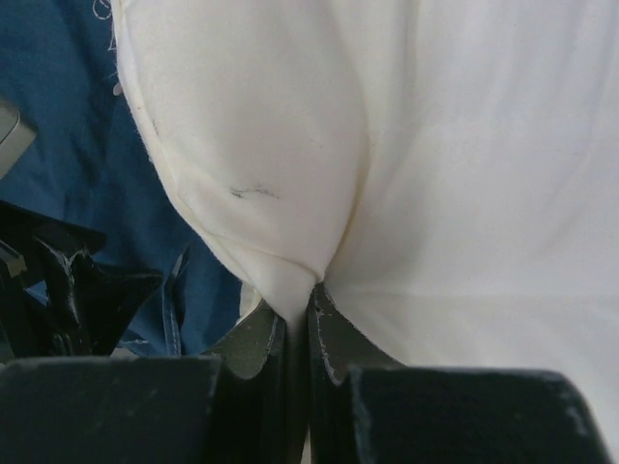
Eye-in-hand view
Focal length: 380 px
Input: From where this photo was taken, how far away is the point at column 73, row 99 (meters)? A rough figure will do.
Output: 0.31
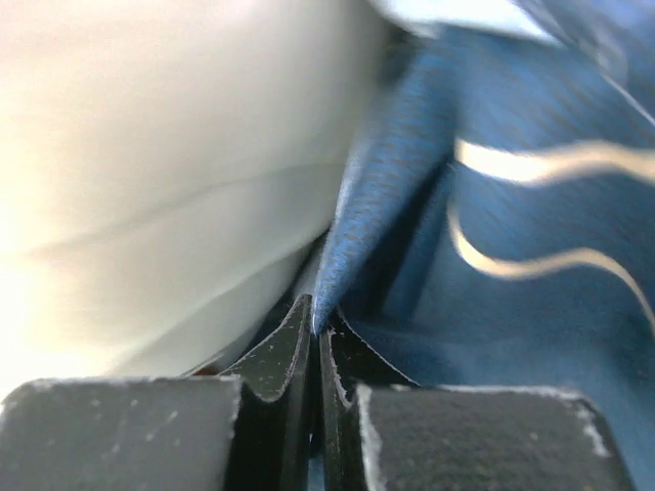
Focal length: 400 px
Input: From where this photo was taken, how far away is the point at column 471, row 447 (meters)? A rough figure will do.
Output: 0.03
